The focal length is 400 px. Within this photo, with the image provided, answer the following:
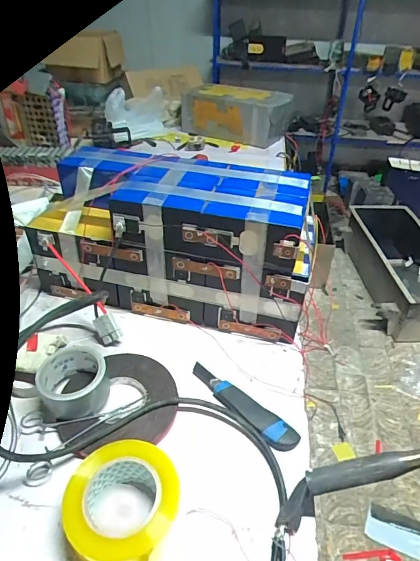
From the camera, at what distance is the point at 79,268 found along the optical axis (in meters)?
0.726

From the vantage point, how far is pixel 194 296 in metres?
0.691

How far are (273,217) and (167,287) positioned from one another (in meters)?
0.230

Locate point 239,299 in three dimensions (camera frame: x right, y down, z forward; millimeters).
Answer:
(50, 32, 664)

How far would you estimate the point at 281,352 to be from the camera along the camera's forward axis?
68.5 centimetres

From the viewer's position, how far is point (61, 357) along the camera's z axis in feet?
1.935

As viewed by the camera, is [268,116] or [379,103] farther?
[379,103]

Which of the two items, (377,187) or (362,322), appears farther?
(377,187)

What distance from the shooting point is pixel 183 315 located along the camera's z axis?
716 millimetres

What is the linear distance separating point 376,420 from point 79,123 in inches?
61.46

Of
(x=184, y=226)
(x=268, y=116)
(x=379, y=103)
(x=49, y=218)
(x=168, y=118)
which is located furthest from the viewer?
(x=379, y=103)

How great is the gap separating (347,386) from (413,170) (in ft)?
5.215

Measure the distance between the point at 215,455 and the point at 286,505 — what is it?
112 mm

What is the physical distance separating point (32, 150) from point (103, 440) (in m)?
0.934

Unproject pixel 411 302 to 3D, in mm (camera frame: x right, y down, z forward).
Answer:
(797, 86, 1572)

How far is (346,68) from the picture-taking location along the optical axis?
2.531 metres

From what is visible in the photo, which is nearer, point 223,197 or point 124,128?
point 223,197

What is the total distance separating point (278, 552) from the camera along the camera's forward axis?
436mm

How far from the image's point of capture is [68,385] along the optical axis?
2.053 feet

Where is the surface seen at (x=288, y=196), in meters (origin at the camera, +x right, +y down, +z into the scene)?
(0.125, -0.134, 0.630)

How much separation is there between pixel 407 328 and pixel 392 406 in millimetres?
359

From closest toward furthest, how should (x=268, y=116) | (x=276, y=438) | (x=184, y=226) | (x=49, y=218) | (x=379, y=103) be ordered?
(x=276, y=438), (x=184, y=226), (x=49, y=218), (x=268, y=116), (x=379, y=103)

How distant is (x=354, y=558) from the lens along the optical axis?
1.065 metres
